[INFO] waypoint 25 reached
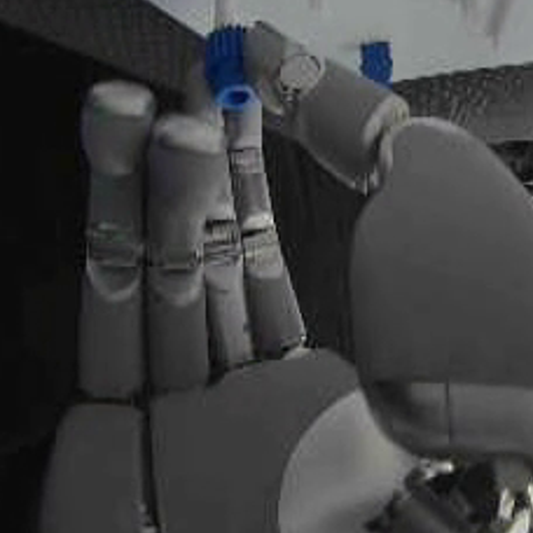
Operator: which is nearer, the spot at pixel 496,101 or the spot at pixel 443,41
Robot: the spot at pixel 443,41
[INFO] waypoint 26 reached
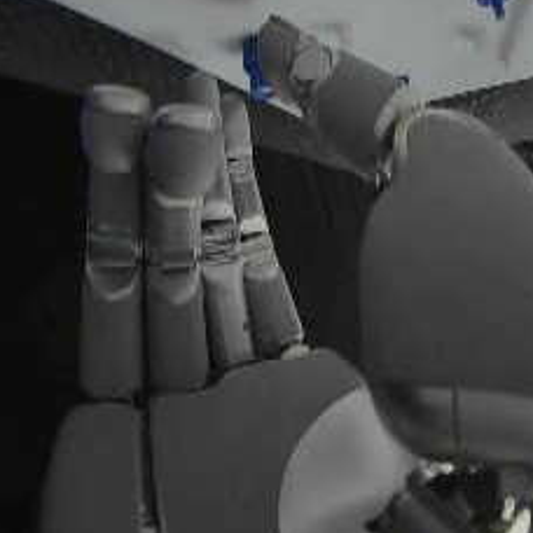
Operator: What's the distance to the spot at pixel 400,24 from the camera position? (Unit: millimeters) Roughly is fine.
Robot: approximately 120 mm
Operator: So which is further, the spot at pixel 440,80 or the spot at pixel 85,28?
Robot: the spot at pixel 440,80
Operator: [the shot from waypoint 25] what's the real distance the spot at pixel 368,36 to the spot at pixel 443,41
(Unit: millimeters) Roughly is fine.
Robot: approximately 51 mm
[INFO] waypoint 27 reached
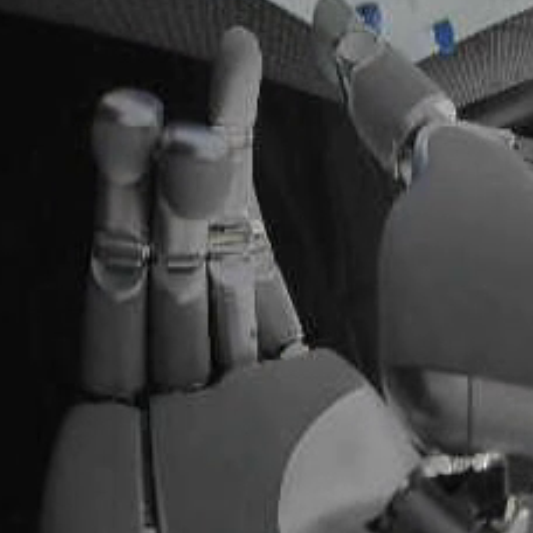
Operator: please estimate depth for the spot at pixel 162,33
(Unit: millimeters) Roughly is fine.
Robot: approximately 204 mm
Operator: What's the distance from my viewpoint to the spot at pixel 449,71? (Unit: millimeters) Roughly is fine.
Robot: approximately 384 mm
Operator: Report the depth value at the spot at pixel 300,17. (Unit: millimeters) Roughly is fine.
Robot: approximately 212 mm
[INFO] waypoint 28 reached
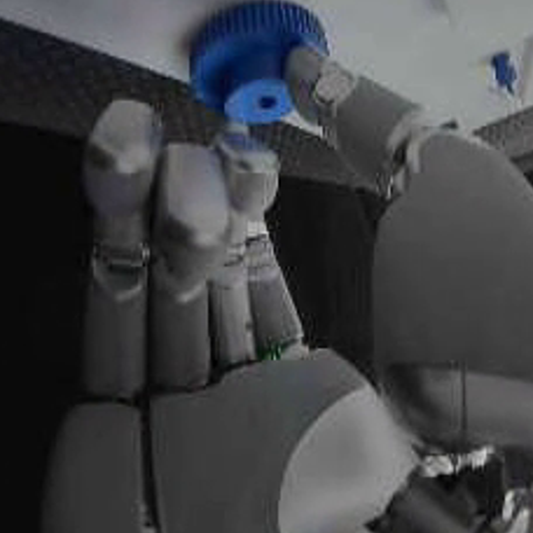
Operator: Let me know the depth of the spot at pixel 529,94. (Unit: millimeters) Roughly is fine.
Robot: approximately 193 mm
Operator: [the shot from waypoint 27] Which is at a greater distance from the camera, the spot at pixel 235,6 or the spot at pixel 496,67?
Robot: the spot at pixel 496,67
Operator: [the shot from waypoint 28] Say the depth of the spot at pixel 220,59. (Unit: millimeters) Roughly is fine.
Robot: approximately 107 mm
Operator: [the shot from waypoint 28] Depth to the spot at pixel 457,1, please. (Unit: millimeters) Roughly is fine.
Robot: approximately 84 mm
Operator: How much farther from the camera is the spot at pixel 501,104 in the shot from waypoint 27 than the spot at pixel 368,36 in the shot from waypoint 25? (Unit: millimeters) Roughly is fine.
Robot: 925 mm
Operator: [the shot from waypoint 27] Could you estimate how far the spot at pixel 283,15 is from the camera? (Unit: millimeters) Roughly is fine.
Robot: approximately 207 mm
